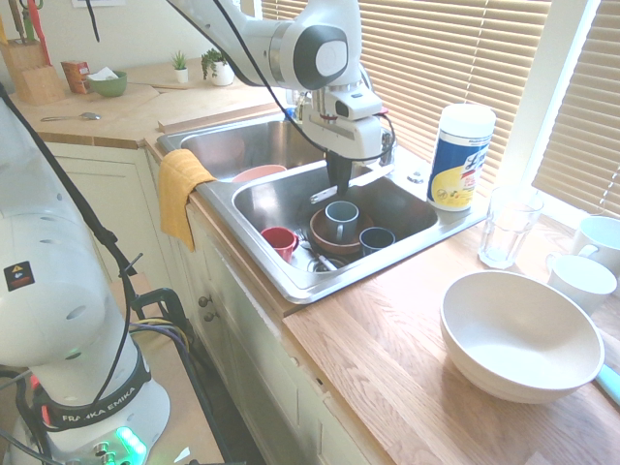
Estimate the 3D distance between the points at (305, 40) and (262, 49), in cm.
7.3
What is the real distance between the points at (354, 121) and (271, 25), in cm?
18.2
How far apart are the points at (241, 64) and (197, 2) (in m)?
0.119
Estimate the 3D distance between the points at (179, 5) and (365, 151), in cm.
32.7
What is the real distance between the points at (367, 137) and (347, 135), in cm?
4.8
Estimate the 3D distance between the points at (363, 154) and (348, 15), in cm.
20.4
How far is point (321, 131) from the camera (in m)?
0.715
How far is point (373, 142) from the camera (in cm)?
62.2
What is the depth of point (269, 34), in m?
0.535
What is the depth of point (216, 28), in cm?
52.2
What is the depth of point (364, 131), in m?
0.607
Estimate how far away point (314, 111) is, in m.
0.711
